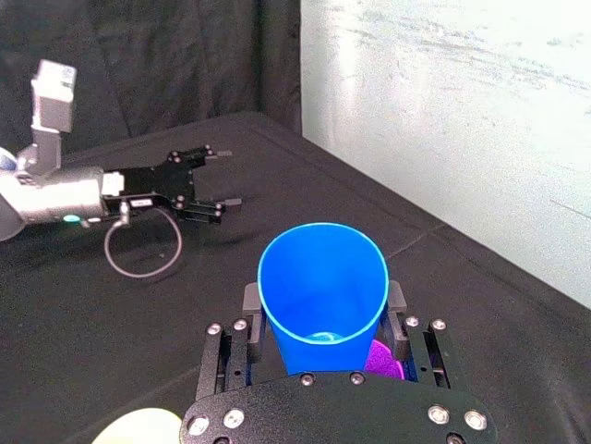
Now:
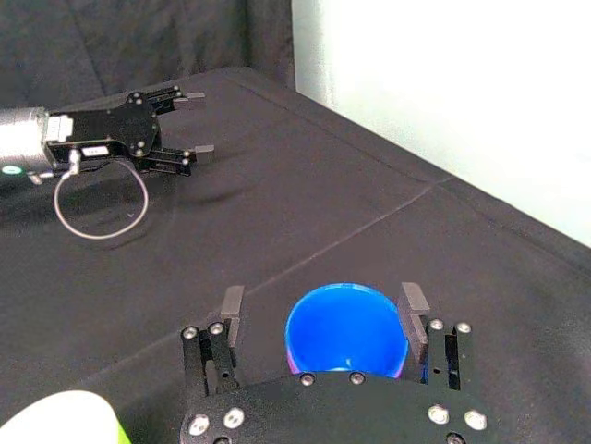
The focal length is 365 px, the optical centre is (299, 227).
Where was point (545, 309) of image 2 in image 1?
[520, 345]
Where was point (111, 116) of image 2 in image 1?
[154, 172]
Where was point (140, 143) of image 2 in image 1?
[180, 198]
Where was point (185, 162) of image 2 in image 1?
[217, 213]
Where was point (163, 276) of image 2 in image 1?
[195, 310]
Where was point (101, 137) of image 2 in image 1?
[147, 191]
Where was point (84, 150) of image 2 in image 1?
[132, 202]
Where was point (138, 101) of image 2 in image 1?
[177, 159]
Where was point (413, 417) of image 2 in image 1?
on the gripper
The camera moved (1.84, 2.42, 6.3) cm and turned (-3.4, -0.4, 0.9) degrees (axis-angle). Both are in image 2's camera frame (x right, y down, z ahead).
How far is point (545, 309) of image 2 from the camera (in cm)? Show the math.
Match in image 1: (520, 345)
Lens distortion: small
With the camera's turn undone = (520, 345) rotated by (3.4, 0.4, -0.9) degrees = (521, 319)
Disparity in x = 521 - 545 = -24 px
Pixels from centre = 521 - 299 = 222 px
Depth = (focal length × move right - pixels from centre × move ahead) / disparity = (365 × 1.84 - 222 × 6.3) / (-24) = (671.6 - 1398.6) / (-24) = -727 / (-24) = 30.3 cm
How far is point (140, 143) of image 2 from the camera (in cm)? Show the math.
Match in image 1: (180, 198)
Lens distortion: small
With the camera's turn undone = (180, 198) rotated by (3.4, 0.4, -0.9) degrees = (181, 178)
Disparity in x = 181 - 140 = 41 px
Pixels from centre = 181 - 299 = -118 px
Depth = (focal length × move right - pixels from centre × move ahead) / disparity = (365 × 1.84 - (-118) × 6.3) / 41 = (671.6 - (-743.4)) / 41 = 1415 / 41 = 34.5 cm
